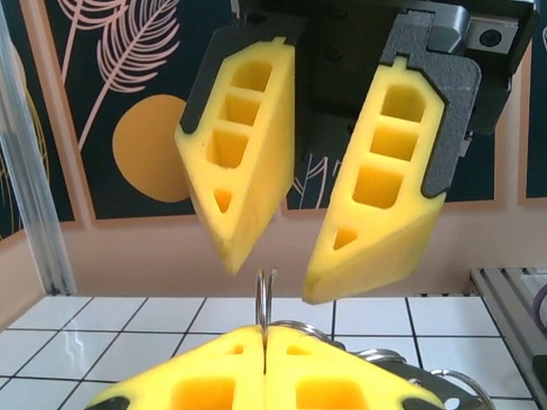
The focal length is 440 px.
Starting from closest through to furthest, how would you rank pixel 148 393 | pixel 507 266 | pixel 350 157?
pixel 148 393 → pixel 350 157 → pixel 507 266

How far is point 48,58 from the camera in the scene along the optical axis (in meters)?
0.705

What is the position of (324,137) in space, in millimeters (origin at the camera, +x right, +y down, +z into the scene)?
(20, -27, 175)

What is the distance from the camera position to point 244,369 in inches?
2.90

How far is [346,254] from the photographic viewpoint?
10.5cm

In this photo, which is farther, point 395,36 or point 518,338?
point 518,338

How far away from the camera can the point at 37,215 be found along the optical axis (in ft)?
2.553

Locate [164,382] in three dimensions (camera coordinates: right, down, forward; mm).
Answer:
(-17, 28, 70)

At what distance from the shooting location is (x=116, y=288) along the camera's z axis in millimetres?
820

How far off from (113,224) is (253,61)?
71.9 centimetres

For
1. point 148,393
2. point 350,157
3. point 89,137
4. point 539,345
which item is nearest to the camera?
point 148,393

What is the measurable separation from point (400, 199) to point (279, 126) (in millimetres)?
43

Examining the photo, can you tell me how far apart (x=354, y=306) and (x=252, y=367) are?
58.7 cm

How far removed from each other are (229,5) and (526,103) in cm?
43.9

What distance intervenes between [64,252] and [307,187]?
47.2cm

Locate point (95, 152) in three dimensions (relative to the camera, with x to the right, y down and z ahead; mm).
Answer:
(-305, -89, 748)

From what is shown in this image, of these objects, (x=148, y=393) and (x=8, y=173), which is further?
(x=8, y=173)

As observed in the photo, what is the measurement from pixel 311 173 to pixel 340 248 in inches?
23.46

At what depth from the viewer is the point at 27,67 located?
71.6 cm

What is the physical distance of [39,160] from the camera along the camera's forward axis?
2.501 feet

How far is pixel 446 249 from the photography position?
2.278 ft

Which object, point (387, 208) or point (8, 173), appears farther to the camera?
point (8, 173)

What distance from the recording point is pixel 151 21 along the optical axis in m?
0.661
